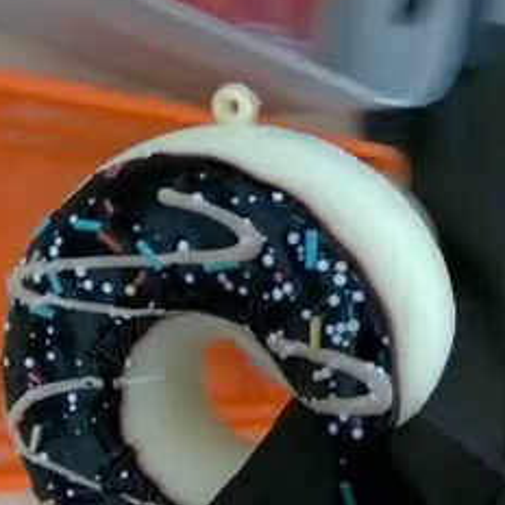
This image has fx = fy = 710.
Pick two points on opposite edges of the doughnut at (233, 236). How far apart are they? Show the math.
Physical size ≈ 6.3 cm
Edge pixels: (10, 312), (418, 404)
Size in pixels = √((418 - 10)² + (404 - 312)²) = 418 px
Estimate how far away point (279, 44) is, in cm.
23.8
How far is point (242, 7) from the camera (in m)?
0.229
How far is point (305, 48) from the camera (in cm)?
24.7
